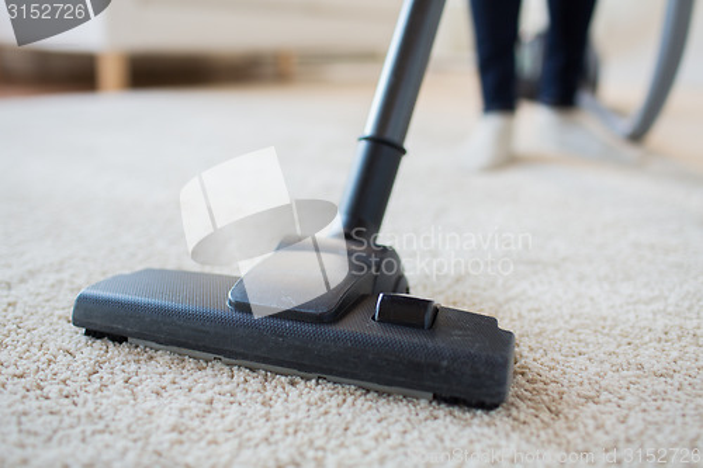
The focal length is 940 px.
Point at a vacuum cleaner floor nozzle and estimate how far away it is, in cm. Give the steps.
Pixel: (310, 346)
Opposite edges: (78, 300), (512, 363)
Apparent size = sqrt((512 - 78)^2 + (363 - 300)^2) = 439 px
Physical size: about 26.0 cm
Depth = focal length * physical size / apparent size = 940 * 26.0 / 439 = 55.7 cm
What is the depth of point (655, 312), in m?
0.67
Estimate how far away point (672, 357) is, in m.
0.61
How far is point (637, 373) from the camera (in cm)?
58.9
